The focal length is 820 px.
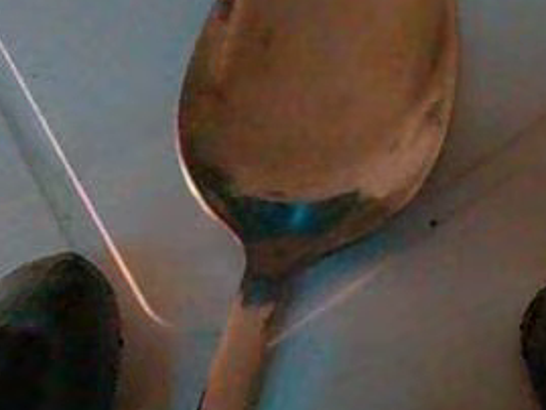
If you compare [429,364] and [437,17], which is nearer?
[429,364]

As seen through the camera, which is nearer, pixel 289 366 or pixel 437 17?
pixel 289 366

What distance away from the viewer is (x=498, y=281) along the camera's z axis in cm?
10.9

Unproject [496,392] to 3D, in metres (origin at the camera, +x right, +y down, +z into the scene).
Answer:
(0.027, 0.023, 0.099)

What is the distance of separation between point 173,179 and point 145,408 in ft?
0.117

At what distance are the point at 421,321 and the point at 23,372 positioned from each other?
5.3 centimetres

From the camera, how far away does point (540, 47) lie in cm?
13.4

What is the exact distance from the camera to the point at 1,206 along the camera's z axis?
0.118 m

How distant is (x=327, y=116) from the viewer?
0.382ft

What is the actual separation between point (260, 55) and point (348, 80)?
0.014m

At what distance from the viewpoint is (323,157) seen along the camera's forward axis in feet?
0.371

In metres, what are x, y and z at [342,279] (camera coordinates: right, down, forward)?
(0.009, 0.010, 0.109)

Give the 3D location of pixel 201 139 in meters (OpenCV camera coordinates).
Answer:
(-0.010, -0.009, 0.117)

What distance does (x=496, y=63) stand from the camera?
13.2 centimetres

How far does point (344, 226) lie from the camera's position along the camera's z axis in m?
0.109

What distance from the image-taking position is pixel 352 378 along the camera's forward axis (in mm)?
102

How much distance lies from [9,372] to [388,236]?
0.058 meters

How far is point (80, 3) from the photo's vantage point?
145 mm

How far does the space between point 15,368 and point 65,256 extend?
0.108ft

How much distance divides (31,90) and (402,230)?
63 millimetres
